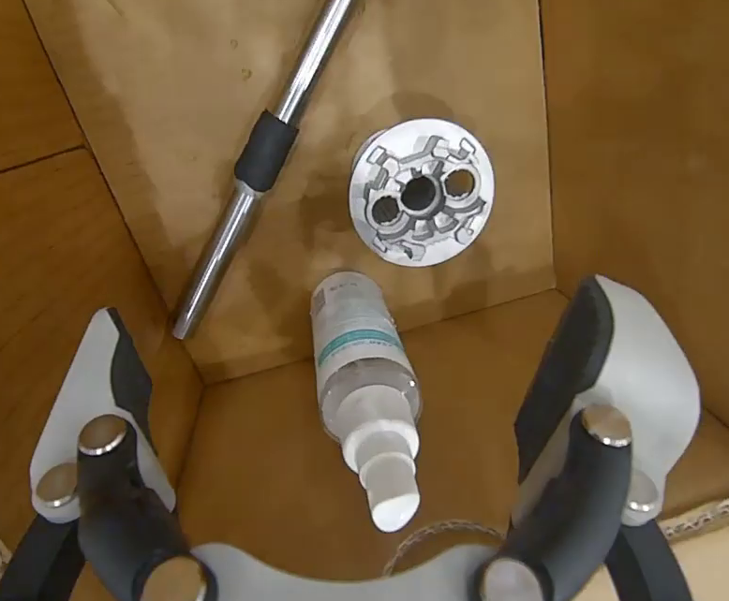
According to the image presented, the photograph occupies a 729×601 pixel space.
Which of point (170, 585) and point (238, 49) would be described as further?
point (238, 49)

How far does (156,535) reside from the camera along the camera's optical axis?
68mm

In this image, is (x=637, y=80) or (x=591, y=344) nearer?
(x=591, y=344)

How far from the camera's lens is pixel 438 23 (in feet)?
0.680

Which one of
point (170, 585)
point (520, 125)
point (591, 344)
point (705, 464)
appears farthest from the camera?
point (520, 125)

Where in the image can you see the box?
[713,50]

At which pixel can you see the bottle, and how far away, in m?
(364,371), 0.190 m

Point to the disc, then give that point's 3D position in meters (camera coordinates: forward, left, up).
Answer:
(421, 202), at (0.204, -0.024, 0.041)

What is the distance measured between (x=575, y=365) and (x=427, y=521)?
129 millimetres

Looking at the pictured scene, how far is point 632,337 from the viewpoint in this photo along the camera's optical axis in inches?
3.22

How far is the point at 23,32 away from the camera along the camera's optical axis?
0.584 ft

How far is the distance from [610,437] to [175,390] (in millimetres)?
226

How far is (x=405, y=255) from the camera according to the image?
213 mm

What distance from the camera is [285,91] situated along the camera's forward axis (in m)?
0.206

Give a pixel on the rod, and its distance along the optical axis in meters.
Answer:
(320,50), 0.198 meters

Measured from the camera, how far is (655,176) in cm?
17.6

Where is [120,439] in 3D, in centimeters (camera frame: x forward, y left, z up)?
(7.8, 4.1, -2.4)

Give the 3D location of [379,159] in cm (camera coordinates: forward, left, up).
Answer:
(19.0, -0.5, 5.6)

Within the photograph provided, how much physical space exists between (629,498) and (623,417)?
0.015 m

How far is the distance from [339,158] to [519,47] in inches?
4.23

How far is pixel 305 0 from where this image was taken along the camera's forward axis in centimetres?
19.5
